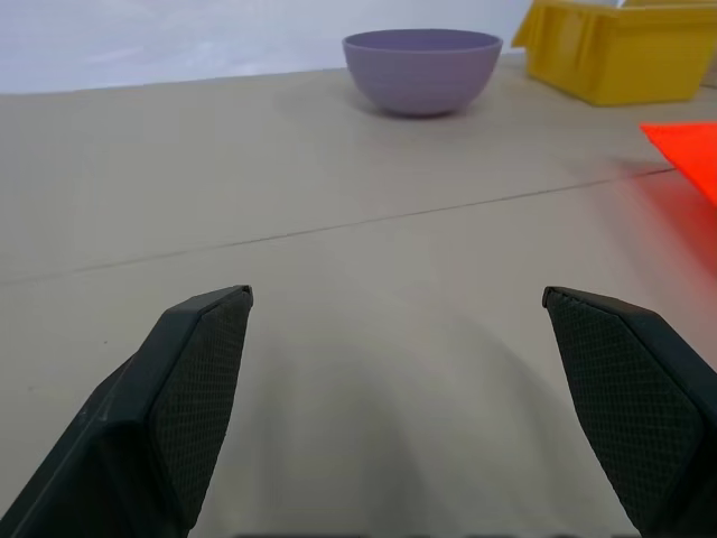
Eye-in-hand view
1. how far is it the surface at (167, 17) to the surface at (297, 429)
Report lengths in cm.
63.7
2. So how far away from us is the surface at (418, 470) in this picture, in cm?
11.9
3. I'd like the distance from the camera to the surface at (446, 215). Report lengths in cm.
24.2
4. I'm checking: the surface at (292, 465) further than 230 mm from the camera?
no
